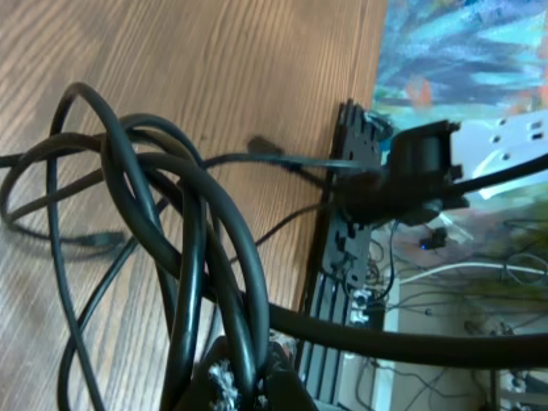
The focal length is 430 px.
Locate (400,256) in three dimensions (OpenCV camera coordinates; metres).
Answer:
(0.560, 0.229, 1.929)

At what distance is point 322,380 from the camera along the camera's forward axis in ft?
1.451

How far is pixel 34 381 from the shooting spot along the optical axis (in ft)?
0.978

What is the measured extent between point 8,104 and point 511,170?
408 mm

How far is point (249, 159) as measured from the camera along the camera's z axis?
47.2 cm

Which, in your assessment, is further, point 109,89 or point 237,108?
point 237,108

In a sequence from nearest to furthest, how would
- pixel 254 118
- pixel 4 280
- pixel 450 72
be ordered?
pixel 4 280
pixel 254 118
pixel 450 72

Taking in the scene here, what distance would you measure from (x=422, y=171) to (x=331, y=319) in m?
0.186

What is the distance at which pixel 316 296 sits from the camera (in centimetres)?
46.5

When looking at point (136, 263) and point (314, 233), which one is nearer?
point (136, 263)

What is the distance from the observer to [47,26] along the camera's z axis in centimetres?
36.3

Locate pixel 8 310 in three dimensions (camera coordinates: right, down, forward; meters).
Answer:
(-0.192, 0.076, 0.298)

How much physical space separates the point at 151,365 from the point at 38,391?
87 mm

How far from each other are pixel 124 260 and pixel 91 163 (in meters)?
0.088

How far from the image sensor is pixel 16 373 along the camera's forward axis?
0.959ft

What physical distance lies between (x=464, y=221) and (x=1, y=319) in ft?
5.319

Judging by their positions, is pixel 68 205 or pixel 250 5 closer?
pixel 68 205

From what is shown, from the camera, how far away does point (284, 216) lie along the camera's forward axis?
0.487 metres

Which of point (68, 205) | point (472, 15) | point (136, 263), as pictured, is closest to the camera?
point (68, 205)

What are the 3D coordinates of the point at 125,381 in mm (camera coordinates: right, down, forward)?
(-120, 142, 338)

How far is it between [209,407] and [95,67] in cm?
38.7

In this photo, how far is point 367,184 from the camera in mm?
474

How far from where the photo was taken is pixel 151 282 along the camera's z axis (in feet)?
1.216
